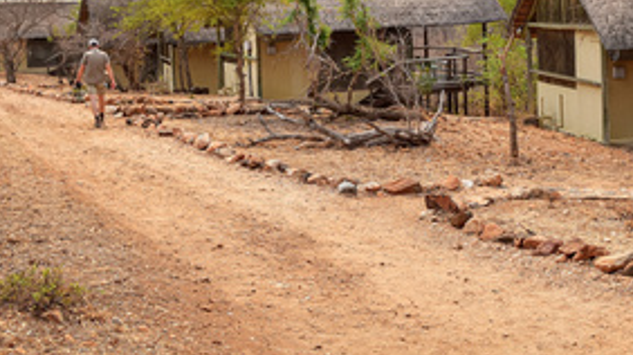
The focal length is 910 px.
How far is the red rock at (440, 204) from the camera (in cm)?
936.7
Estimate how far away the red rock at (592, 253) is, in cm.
758.6
